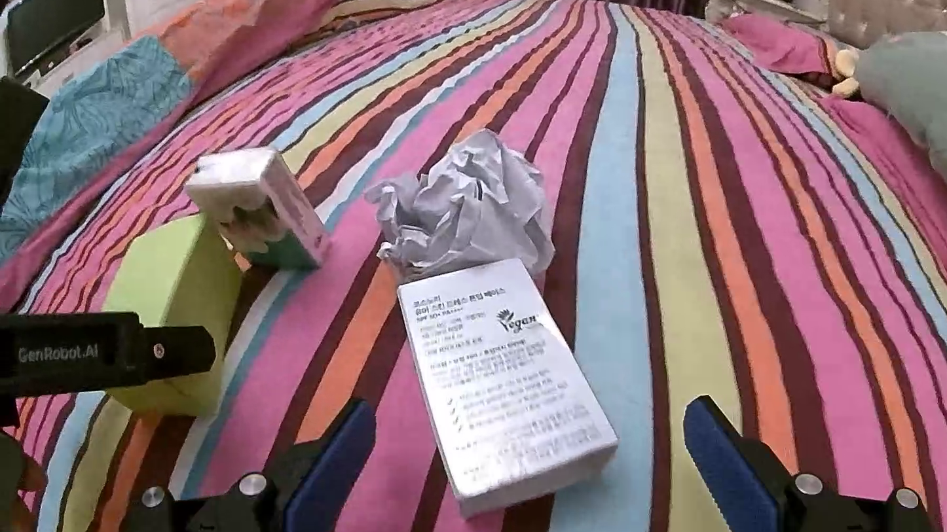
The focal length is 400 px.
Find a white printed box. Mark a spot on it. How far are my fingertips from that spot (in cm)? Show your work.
Where the fingertips would meet: pixel (535, 399), depth ~ 12.9 cm
White printed box: pixel (508, 385), depth ~ 11.4 cm
Ahead = object depth - fingertip depth = 11.4 - 12.9 = -1.5 cm
Right of the fingertips ~ -0.8 cm
Down from the fingertips ~ -0.8 cm
Total distance = sqrt(ahead**2 + right**2 + down**2) = sqrt((-1.5)**2 + (-0.8)**2 + (-0.8)**2) = 1.9 cm
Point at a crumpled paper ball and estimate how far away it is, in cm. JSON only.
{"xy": [469, 205], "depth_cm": 14.1}
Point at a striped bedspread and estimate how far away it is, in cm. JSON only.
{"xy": [655, 189], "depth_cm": 24.3}
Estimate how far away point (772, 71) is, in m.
0.565
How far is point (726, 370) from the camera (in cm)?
15.5
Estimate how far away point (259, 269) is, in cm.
18.4
